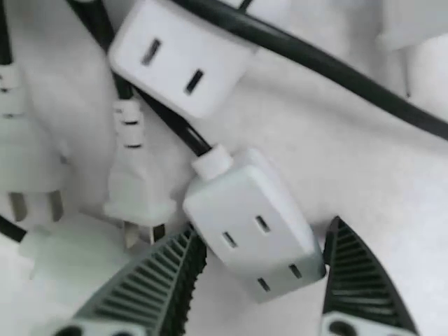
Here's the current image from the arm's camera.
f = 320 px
- the white two-slot outlet socket at 252,230 real width: 34 mm
- distance camera to the white two-slot outlet socket at 252,230: 109 mm
